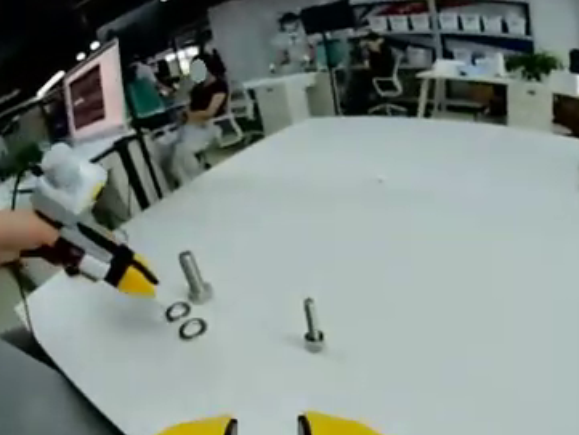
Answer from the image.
What depth would a depth sensor at the camera report for the point at (385, 223)? (in m) No need to be exact. Number only.
0.5
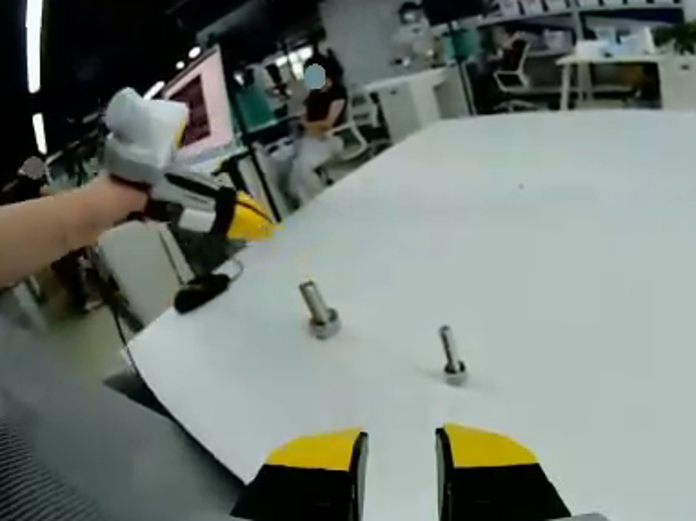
What depth would a depth sensor at the camera report for the point at (542, 206)? (in m) No need to be exact. Number only.
0.5
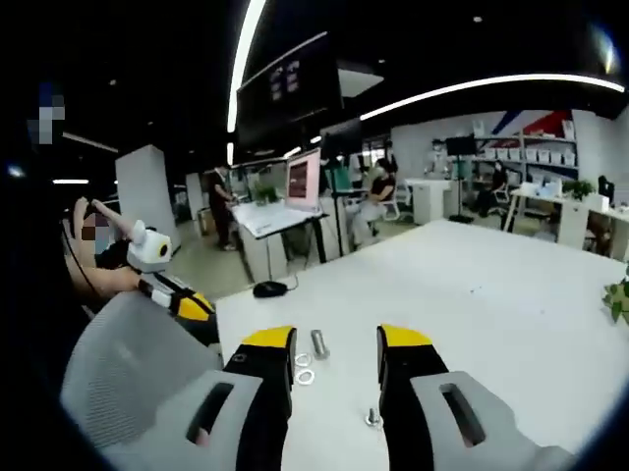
What depth would a depth sensor at the camera report for the point at (247, 90)? (in m) No need to be exact. Number only.
0.8
